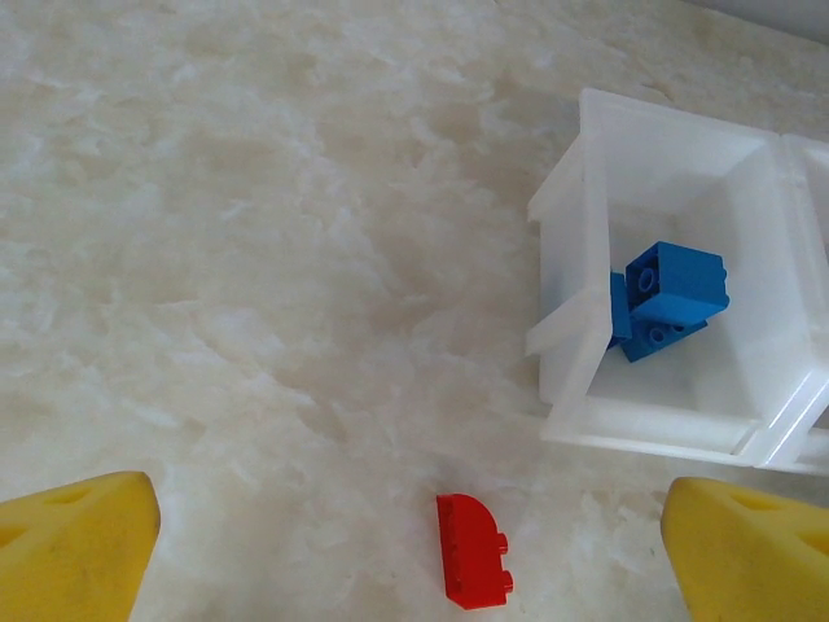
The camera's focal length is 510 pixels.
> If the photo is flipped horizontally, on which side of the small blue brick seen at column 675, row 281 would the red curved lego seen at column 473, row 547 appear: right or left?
right
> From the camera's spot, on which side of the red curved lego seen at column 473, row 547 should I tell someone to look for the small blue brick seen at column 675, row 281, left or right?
right
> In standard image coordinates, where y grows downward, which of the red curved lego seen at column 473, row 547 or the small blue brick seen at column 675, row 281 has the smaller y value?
the small blue brick
